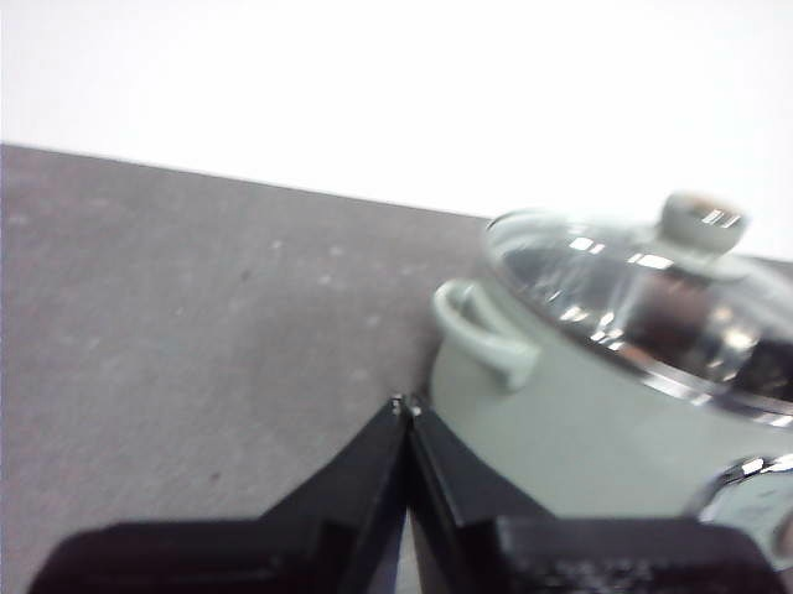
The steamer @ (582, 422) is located 16.5 centimeters from the end effector's fingertips.
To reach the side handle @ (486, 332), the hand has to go right.
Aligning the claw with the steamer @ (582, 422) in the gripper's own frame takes 8.5 centimeters right and 7.9 centimeters down.
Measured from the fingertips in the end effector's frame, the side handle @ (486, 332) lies 4.4 centimeters right, 5.3 centimeters down and 16.6 centimeters forward.
